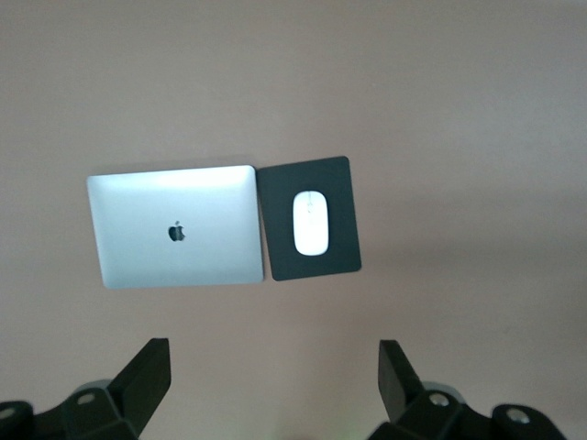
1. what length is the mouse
11.3 cm
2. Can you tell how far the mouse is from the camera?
61.7 cm
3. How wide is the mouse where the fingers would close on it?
6.0 cm
